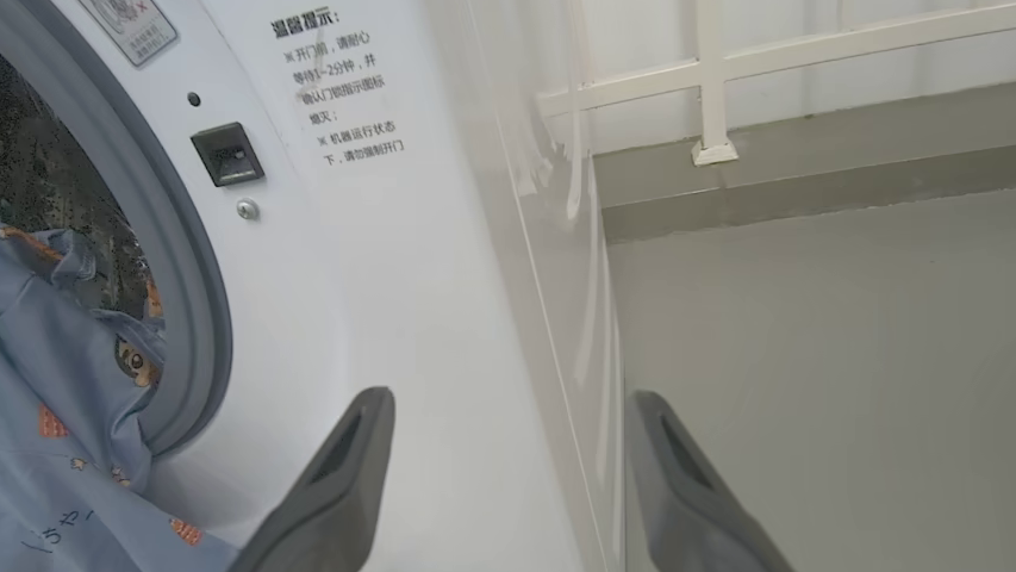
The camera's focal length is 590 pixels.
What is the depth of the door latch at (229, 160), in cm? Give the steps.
Real size: about 1.9 cm
Edges: (215, 127), (239, 183)
Size in the image = sqrt((239 - 215)^2 + (183 - 127)^2) = 61 px
Depth = focal length * real size / size in the image = 590 * 1.9 / 61 = 18.4 cm
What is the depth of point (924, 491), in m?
0.46
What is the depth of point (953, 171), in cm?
69.1
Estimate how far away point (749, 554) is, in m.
0.07
